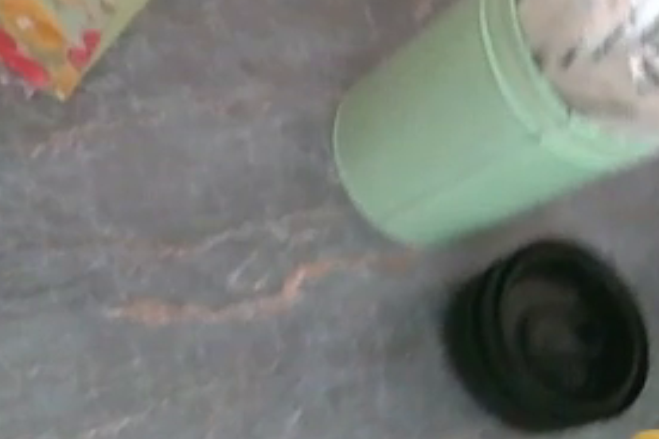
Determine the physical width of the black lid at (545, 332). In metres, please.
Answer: 0.095 m
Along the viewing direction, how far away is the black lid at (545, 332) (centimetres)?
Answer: 46.4 cm
